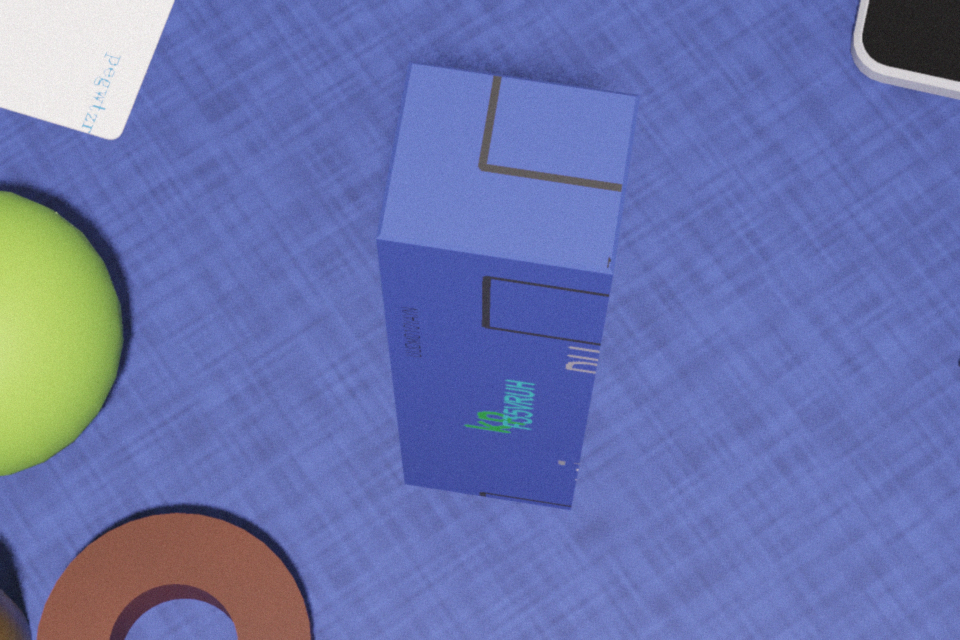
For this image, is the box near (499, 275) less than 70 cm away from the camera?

Yes

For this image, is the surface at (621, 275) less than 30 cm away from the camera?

No

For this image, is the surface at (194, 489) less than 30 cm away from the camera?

No

